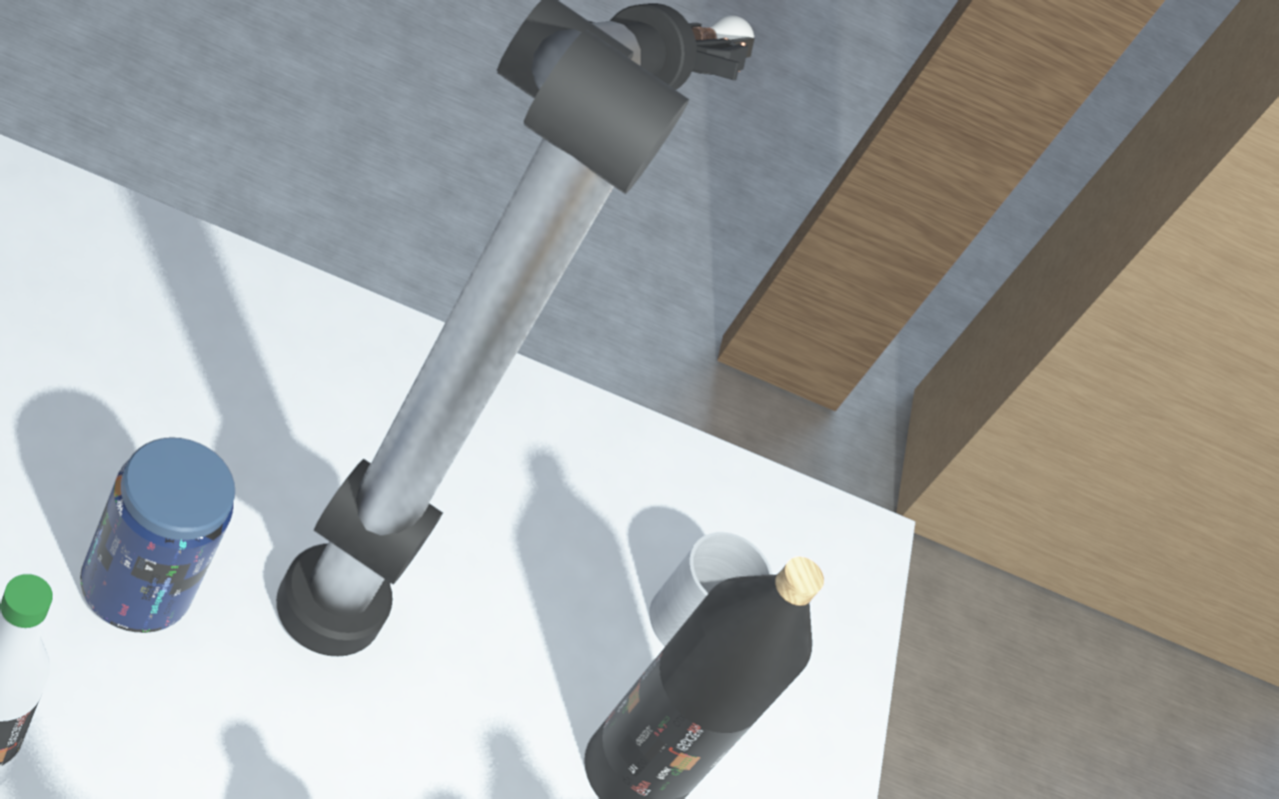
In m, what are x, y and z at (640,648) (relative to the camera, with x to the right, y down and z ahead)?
(0.001, 0.206, 1.847)

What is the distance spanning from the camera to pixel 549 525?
6.177 feet

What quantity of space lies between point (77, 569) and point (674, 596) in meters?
0.48

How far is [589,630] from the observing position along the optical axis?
183.7 cm

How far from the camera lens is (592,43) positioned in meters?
1.27

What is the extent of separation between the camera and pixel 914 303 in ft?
9.76

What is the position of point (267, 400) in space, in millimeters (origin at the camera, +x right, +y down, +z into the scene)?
(-307, 1, 1844)

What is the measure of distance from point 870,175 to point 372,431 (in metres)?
1.13

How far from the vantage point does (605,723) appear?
1.74 meters

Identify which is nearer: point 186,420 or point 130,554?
point 130,554

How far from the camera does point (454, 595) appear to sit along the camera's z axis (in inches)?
71.08

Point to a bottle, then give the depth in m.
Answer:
[706, 686], 1.601 m

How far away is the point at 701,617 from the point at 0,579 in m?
0.52

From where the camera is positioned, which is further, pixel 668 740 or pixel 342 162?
pixel 342 162

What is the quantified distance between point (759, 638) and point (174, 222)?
2.216ft

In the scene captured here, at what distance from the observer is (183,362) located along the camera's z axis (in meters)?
1.83

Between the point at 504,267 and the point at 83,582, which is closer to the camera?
the point at 504,267

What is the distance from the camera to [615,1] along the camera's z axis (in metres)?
3.49
